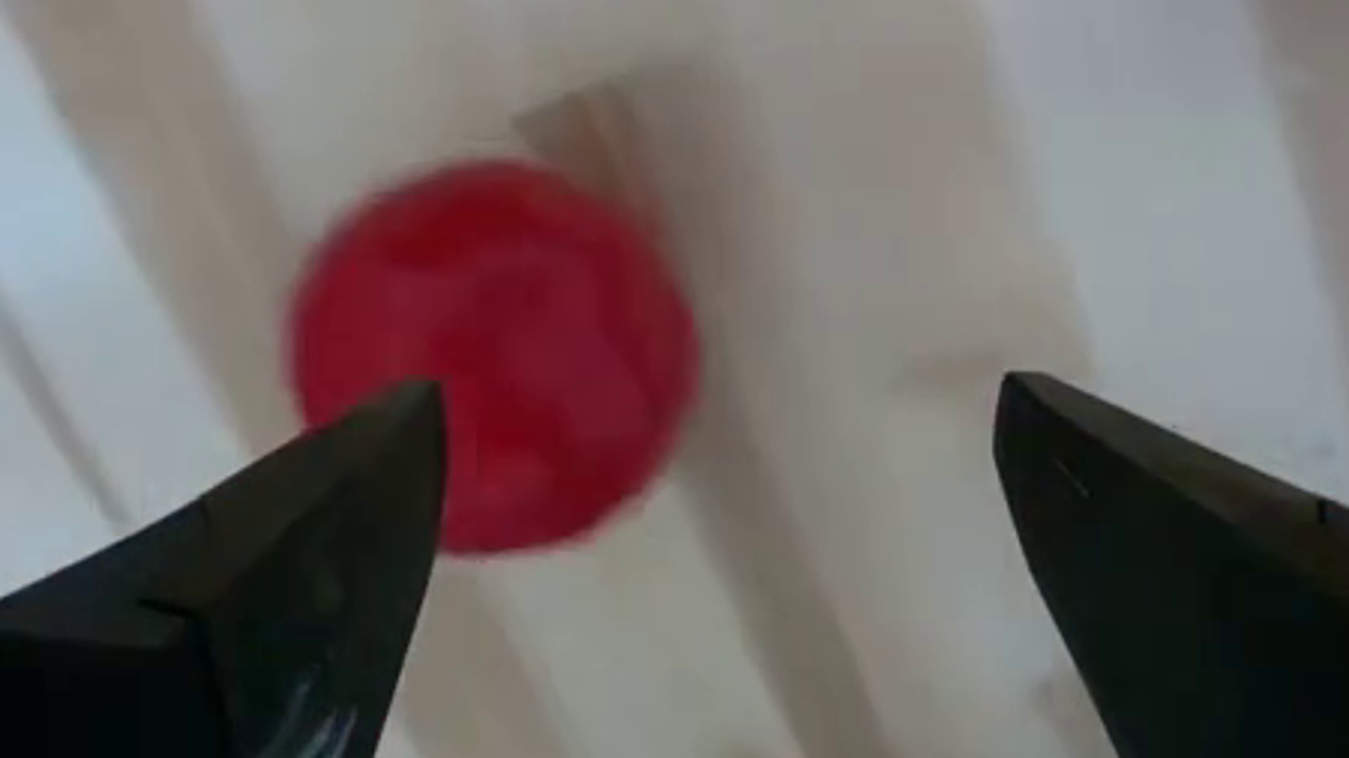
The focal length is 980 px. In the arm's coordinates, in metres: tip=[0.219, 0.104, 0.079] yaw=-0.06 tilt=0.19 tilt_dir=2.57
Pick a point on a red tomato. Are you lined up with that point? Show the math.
Red tomato: at (490, 289)
Spot straight below the gripper: (763, 233)
Gap right in the image ≈ -0.040 m
Gap up in the image ≈ 0.001 m
Image right, in the arm's axes = (cos(yaw), sin(yaw)) = (cos(-0.06), sin(-0.06)) = (0.998, -0.060)
Image up, in the arm's axes = (-sin(yaw), cos(yaw)) = (0.060, 0.998)
Move = gap right × image right + gap up × image up = -0.040 × (0.998, -0.060) + 0.001 × (0.060, 0.998) = (-0.040, 0.003) m
New position = tip + move = (0.219, 0.104) + (-0.040, 0.003) = (0.179, 0.107) m
Length of the move = √((-0.040)² + 0.003²) = 0.040 m
Lined up (within 0.02 m)? 0.040 ≥ 0.02, so no
